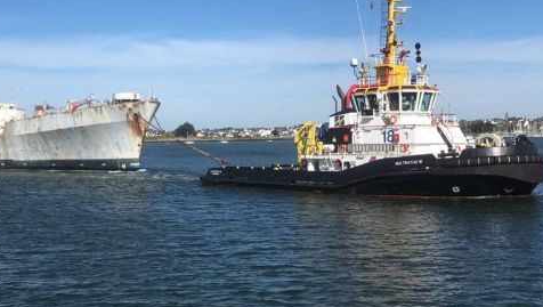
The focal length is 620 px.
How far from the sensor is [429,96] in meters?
39.1

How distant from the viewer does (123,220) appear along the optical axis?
30799mm

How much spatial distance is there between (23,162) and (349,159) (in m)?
41.7

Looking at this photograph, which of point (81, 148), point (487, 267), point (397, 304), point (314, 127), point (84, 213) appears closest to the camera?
point (397, 304)

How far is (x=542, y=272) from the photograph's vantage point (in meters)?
20.7

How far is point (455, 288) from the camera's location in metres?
18.6

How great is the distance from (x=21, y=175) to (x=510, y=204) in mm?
46477

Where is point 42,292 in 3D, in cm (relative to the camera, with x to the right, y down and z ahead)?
(-652, 398, 1751)

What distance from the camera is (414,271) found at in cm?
2052

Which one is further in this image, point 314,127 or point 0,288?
point 314,127

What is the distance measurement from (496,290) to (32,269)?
1431cm

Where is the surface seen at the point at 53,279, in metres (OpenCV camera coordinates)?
(-6.76, 3.89, 19.01)

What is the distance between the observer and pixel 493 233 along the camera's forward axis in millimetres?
26912

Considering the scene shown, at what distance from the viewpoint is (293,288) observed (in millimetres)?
18345

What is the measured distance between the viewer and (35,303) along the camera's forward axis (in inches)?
651

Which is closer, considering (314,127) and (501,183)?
(501,183)

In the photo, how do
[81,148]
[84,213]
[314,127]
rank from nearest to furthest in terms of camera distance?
[84,213] < [314,127] < [81,148]

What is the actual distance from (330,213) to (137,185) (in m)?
21.7

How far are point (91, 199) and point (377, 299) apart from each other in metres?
26.9

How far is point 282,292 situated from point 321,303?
4.56ft

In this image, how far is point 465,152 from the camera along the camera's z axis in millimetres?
35519

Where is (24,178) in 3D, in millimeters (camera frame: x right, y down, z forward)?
(-23099, 2380, 56970)

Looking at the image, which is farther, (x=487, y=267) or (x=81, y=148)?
(x=81, y=148)
